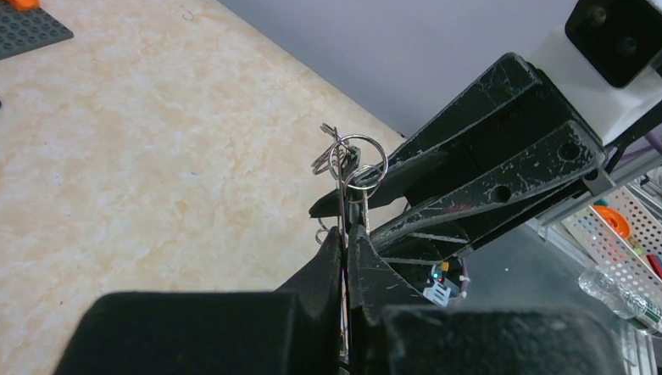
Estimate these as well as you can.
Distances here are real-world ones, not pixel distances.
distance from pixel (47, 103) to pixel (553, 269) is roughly 92.4 centimeters
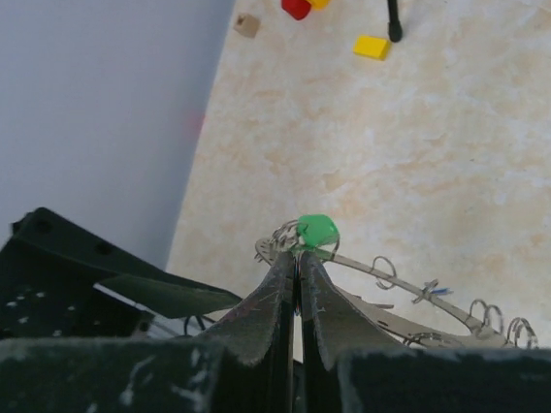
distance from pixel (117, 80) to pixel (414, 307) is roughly 60.2 centimeters
